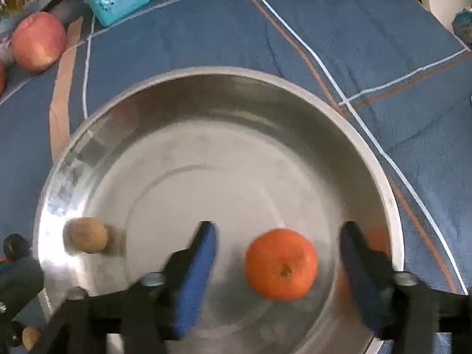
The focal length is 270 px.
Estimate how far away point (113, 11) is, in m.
0.25
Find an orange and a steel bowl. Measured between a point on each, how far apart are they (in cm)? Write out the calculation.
Orange: at (281, 263), depth ≈ 12.7 cm
Steel bowl: at (207, 83), depth ≈ 18.1 cm
Gap across the image ≈ 11.6 cm
Depth gap = 18.1 − 12.7 = 5.4 cm
Straight-line distance = √(gap across the image² + depth gap²) = √(11.6² + 5.4²) = 12.8 cm
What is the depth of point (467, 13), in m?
0.24
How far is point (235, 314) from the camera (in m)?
0.14
